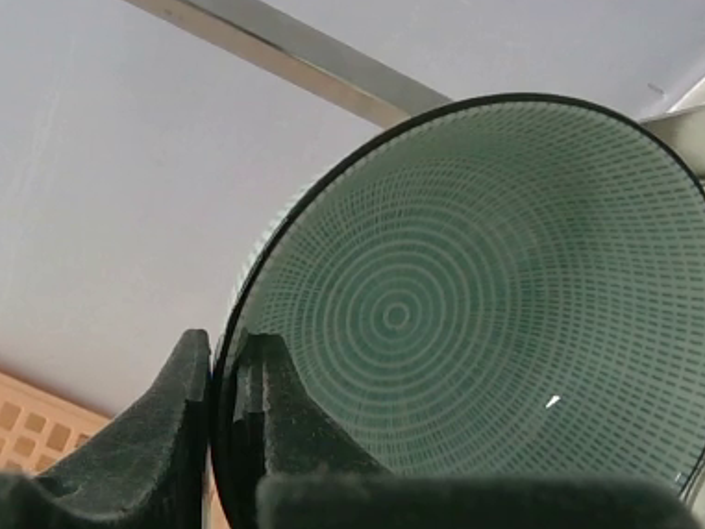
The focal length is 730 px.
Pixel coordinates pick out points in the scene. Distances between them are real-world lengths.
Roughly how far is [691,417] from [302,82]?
0.398 ft

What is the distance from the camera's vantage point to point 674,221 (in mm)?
157

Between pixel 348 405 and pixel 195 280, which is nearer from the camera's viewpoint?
pixel 348 405

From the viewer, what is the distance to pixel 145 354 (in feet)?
1.662

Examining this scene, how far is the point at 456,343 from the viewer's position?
0.177m

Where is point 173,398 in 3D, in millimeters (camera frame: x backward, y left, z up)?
(-103, 26, -19)

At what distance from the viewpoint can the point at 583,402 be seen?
17.6 cm

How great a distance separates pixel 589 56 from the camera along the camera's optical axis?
314 mm

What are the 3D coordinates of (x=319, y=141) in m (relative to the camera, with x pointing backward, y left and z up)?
(-0.364, 0.017, 0.061)

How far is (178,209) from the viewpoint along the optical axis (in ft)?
1.331

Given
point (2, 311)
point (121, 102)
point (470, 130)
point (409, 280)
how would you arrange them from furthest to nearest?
point (2, 311), point (121, 102), point (409, 280), point (470, 130)

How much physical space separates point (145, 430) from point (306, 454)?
0.072 feet

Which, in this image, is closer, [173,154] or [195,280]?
[173,154]

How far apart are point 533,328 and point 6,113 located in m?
0.310

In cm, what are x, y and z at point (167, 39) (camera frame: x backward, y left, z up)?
(-32.8, 8.6, 10.4)

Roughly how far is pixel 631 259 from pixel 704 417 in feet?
0.120

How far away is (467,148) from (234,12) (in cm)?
7.2

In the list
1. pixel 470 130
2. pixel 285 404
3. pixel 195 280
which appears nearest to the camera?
pixel 285 404

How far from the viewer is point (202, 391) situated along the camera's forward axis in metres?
0.109

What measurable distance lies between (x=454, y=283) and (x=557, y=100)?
5.0cm

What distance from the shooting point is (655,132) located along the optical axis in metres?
0.196

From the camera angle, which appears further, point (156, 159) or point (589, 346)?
point (156, 159)

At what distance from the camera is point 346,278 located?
0.160m
